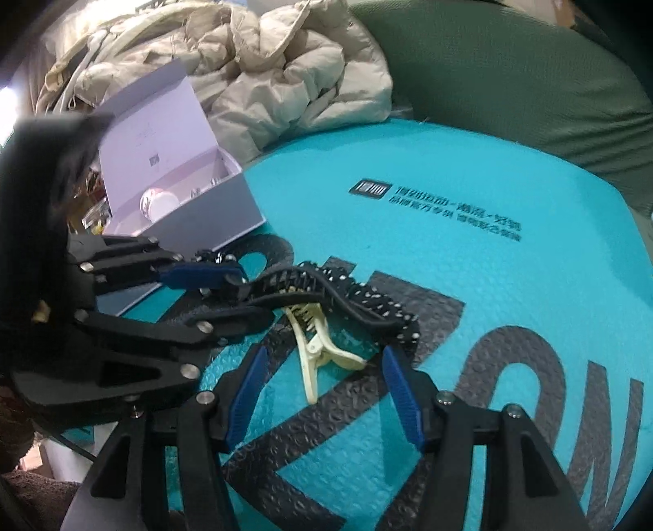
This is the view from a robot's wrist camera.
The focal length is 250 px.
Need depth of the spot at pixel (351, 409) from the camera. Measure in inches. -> Maybe 5in.
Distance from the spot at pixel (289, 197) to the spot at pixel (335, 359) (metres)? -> roughly 0.21m
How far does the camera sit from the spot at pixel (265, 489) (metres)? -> About 0.10m from the camera.
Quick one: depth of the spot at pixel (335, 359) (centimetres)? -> Estimated at 14cm.
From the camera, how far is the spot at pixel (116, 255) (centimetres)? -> 11cm from the camera.
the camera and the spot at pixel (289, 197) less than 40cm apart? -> yep
